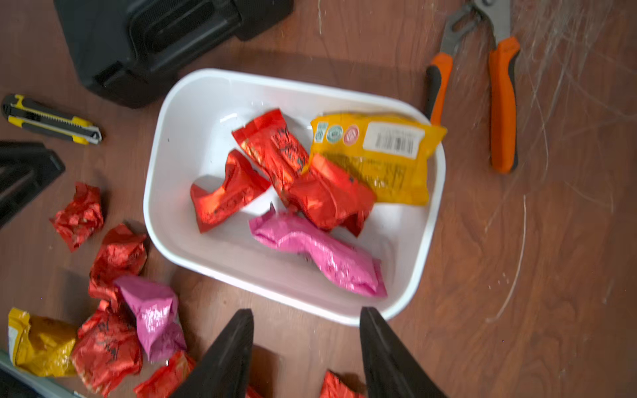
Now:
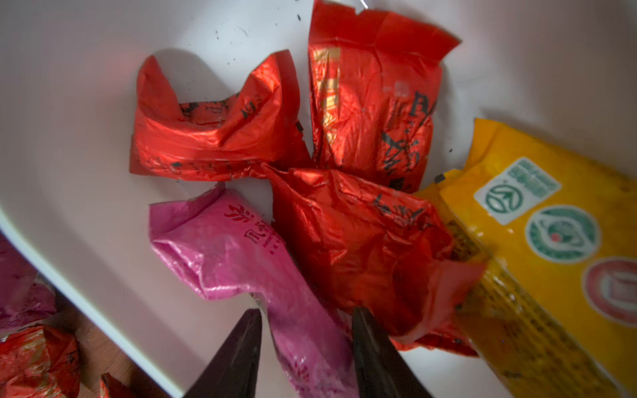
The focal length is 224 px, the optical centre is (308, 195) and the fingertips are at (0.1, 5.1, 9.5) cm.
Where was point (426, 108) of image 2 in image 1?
[284, 131]
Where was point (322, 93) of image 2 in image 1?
[251, 152]
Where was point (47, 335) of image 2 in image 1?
[186, 358]
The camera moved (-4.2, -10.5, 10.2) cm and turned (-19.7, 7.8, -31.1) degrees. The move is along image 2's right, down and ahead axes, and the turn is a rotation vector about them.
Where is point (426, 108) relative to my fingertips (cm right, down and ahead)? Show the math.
Match in image 1: (284, 131)
Lens distortion: small
With the camera's turn undone = (284, 131) rotated by (19.7, -7.8, 31.1) degrees = (314, 23)
Parallax in x = 314 - 426 = -112 px
Pixels from centre = 314 - 308 = 6 px
Depth = (focal length × move right - pixels from centre × move ahead) / parallax = (224 × (-4.2) - 6 × 10.2) / (-112) = (-940.8 - 61.2) / (-112) = -1002 / (-112) = 8.9 cm
Right of the camera ≈ 4.7 cm
Down from the camera ≈ -3.2 cm
From the fingertips = (right, down, depth) - fingertips = (4.7, -3.2, 8.9) - (0.1, 5.1, 9.5) = (4.6, -8.3, -0.6) cm
Between the fingers? no
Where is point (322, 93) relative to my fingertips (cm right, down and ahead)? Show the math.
Match in image 1: (251, 152)
Lens distortion: small
With the camera's turn undone = (251, 152) rotated by (19.7, -7.8, 31.1) degrees = (267, 23)
Parallax in y = 23 - 93 = -70 px
Pixels from centre = 23 - 195 = -172 px
Depth = (focal length × move down - pixels from centre × move ahead) / parallax = (224 × (-10.5) - (-172) × 10.2) / (-70) = (-2352 - (-1754.4)) / (-70) = -597.6 / (-70) = 8.5 cm
Right of the camera ≈ 0.5 cm
Down from the camera ≈ -3.7 cm
From the fingertips = (right, down, depth) - fingertips = (0.5, -3.7, 8.5) - (0.1, 5.1, 9.5) = (0.4, -8.8, -1.0) cm
Between the fingers? no
